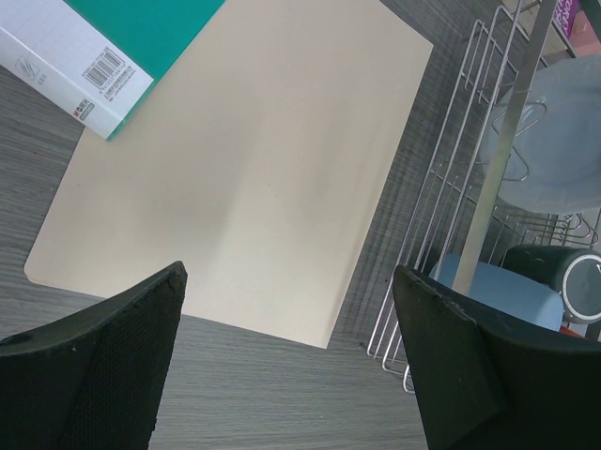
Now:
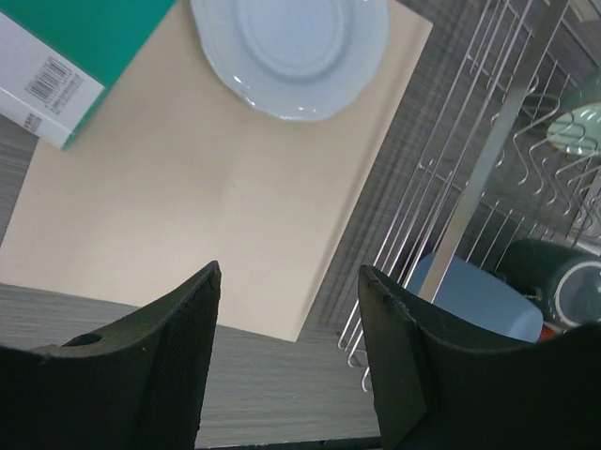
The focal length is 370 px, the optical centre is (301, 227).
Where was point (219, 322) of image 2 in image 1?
[252, 329]
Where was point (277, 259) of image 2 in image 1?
[307, 260]
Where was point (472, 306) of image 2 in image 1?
[498, 296]
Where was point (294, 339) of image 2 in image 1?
[325, 347]
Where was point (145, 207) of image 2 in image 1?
[183, 203]
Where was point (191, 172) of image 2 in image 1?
[227, 170]
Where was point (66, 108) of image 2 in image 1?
[118, 96]
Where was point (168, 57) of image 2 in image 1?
[210, 58]
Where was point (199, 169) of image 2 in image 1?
[235, 166]
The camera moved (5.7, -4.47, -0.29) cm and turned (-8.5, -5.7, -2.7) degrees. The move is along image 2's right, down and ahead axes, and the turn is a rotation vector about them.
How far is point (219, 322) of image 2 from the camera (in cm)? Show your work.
In image 1: (252, 329)
Lens distortion: small
Without the rotation = (252, 329) rotated by (8.5, 5.7, 2.7) degrees = (287, 270)
Disparity in x = 287 - 219 = 68 px
Pixels from centre = 287 - 301 = -14 px
Depth = (focal length × move right - pixels from centre × move ahead) / disparity = (370 × 5.7 - (-14) × (-0.29)) / 68 = (2109 - 4.06) / 68 = 2104.94 / 68 = 31.0 cm
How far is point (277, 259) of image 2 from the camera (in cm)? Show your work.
In image 1: (307, 260)
Lens distortion: small
Without the rotation = (307, 260) rotated by (8.5, 5.7, 2.7) degrees = (344, 206)
Disparity in x = 344 - 277 = 67 px
Pixels from centre = 344 - 301 = 43 px
Depth = (focal length × move right - pixels from centre × move ahead) / disparity = (370 × 5.7 - 43 × (-0.29)) / 67 = (2109 - (-12.47)) / 67 = 2121.47 / 67 = 31.7 cm
